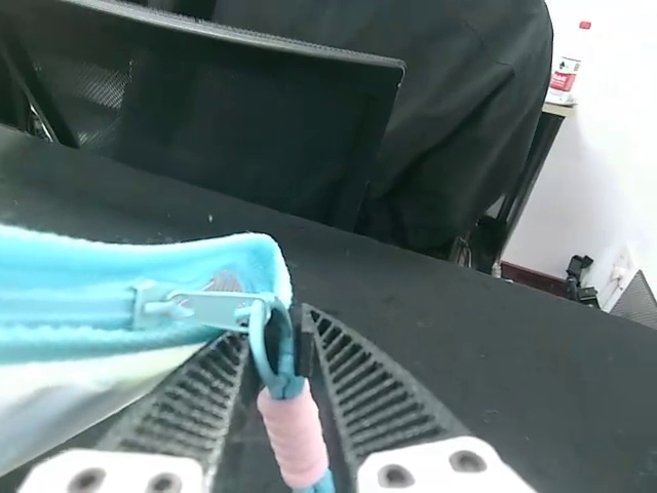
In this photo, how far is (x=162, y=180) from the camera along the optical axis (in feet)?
1.584

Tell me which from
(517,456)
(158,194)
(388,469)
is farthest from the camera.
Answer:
(158,194)

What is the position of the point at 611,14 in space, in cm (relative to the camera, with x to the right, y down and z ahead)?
(65.1, -50.9, 104.5)

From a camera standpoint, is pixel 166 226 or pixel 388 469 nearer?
pixel 388 469

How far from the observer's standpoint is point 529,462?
0.265 m

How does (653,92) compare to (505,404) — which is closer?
(505,404)

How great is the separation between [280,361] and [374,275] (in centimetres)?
26.8

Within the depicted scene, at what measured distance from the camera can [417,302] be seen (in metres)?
0.369

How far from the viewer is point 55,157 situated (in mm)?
493

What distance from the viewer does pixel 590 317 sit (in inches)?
14.96

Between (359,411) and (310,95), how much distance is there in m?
0.376

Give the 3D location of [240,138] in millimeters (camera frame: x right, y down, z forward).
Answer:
(-84, -106, 481)

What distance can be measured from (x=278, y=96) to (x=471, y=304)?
0.256m

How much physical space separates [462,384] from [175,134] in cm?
38.2

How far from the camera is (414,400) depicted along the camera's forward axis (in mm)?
94

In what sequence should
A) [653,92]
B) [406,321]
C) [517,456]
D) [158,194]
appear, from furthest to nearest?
[653,92]
[158,194]
[406,321]
[517,456]

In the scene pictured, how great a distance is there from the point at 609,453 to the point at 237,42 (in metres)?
0.410

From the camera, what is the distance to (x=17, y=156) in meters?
0.485

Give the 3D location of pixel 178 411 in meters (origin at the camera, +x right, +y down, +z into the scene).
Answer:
(-0.027, 0.033, 0.089)

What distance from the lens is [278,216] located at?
17.71 inches

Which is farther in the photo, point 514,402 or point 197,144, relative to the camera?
point 197,144

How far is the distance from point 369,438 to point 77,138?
57.1 centimetres

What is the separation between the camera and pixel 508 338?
0.348 m
